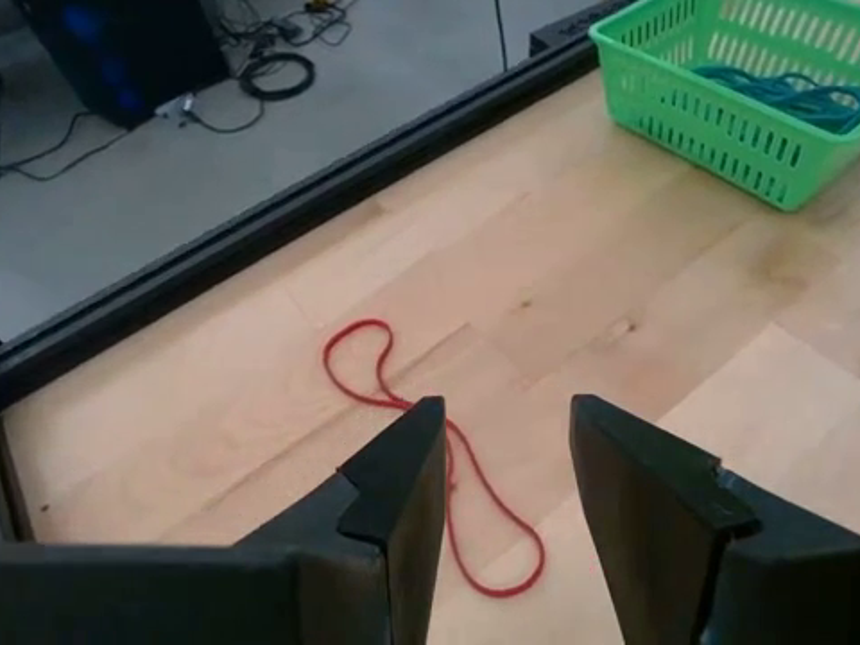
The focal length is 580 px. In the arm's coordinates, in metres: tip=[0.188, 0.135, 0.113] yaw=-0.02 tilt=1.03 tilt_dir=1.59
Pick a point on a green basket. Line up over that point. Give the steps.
Green basket: at (846, 43)
Spot straight below the gripper: (507, 601)
Gap right in the image ≈ 0.204 m
Gap up in the image ≈ 0.265 m
Image right, in the arm's axes = (cos(yaw), sin(yaw)) = (cos(-0.02), sin(-0.02)) = (1.000, -0.020)
Image up, in the arm's axes = (-sin(yaw), cos(yaw)) = (0.020, 1.000)
Move = gap right × image right + gap up × image up = 0.204 × (1.000, -0.020) + 0.265 × (0.020, 1.000) = (0.209, 0.261) m
New position = tip + move = (0.188, 0.135) + (0.209, 0.261) = (0.397, 0.396) m
Distance to move = √(0.209² + 0.261²) = 0.334 m
Lined up before moving (within 0.02 m)? 0.334 ≥ 0.02, so no
